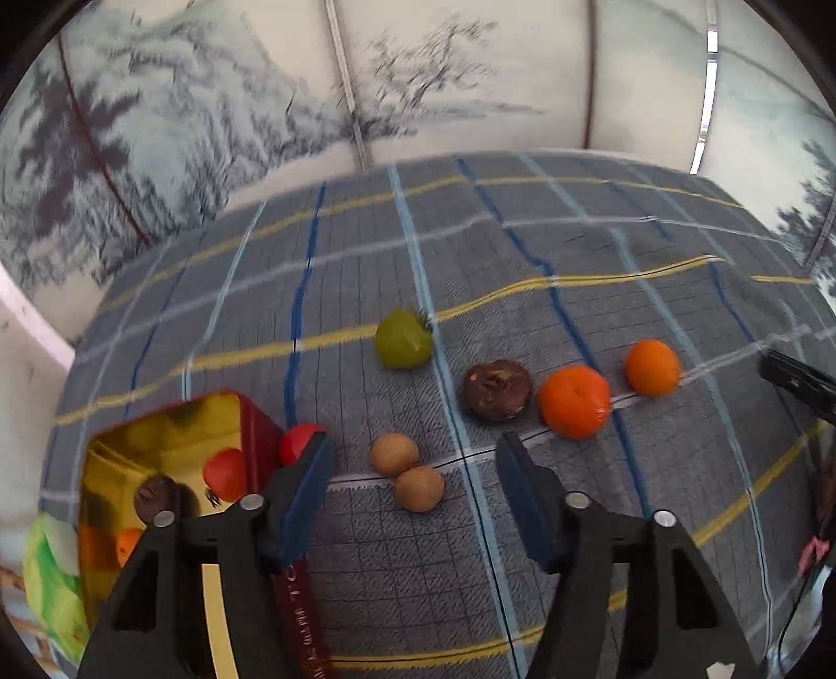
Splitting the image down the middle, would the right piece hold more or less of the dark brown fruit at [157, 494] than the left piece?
Less
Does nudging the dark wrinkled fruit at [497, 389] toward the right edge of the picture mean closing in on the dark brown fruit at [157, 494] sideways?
No
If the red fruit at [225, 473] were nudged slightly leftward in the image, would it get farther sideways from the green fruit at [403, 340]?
Yes
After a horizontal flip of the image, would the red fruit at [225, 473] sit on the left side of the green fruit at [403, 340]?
No
